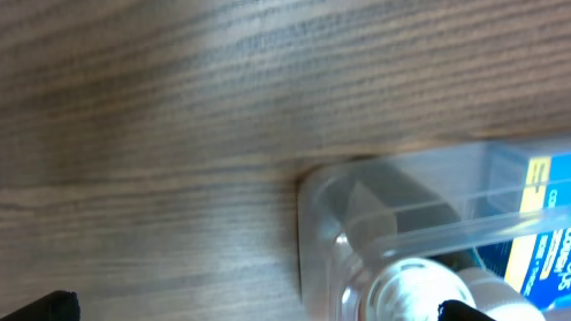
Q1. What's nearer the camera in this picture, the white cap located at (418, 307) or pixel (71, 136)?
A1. the white cap located at (418, 307)

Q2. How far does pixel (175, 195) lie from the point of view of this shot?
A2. 8.0 inches

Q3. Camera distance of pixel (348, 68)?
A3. 7.9 inches

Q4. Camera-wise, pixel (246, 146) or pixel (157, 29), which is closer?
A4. pixel (157, 29)

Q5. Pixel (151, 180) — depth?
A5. 7.7 inches

